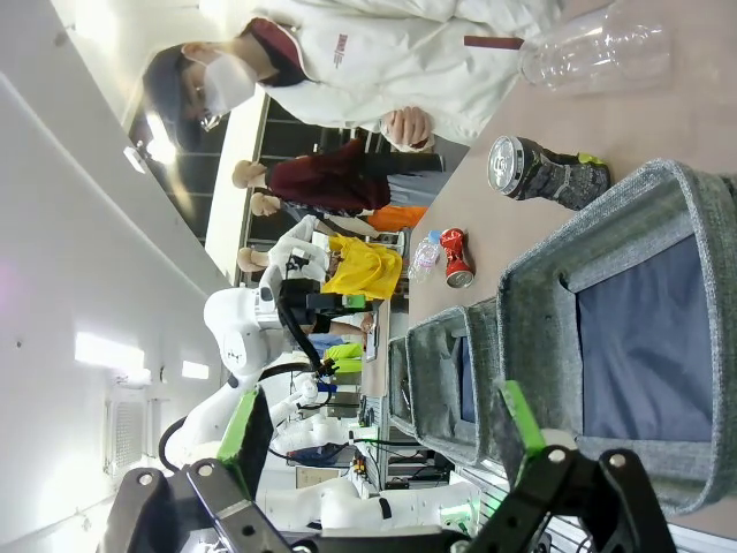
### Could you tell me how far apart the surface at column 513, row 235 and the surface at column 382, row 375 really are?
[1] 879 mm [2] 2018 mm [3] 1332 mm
2

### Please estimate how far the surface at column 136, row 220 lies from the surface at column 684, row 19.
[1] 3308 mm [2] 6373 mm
1

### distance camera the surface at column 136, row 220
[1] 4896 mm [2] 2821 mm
2

